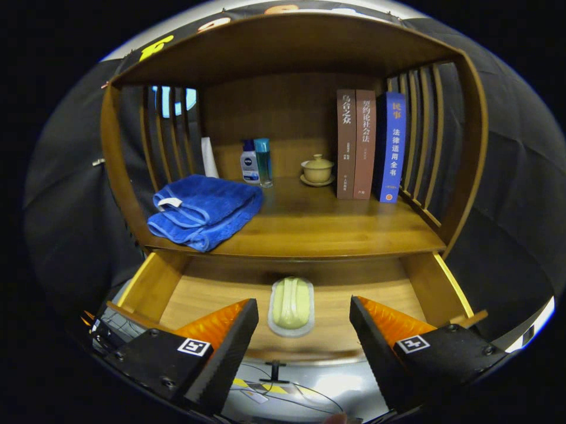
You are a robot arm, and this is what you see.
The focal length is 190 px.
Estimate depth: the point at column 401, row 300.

The camera is 10.2 inches from the point at column 401, row 300.

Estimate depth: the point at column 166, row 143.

The camera is 14.2 inches from the point at column 166, row 143.

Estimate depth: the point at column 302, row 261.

The camera is 10.2 inches from the point at column 302, row 261.

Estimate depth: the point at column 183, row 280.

The camera is 14.4 inches from the point at column 183, row 280.

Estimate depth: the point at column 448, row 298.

The camera is 6.5 inches from the point at column 448, row 298.

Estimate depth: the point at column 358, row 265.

The camera is 14.1 inches from the point at column 358, row 265.

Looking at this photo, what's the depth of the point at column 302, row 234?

The point at column 302, row 234 sits about 11.9 inches away.

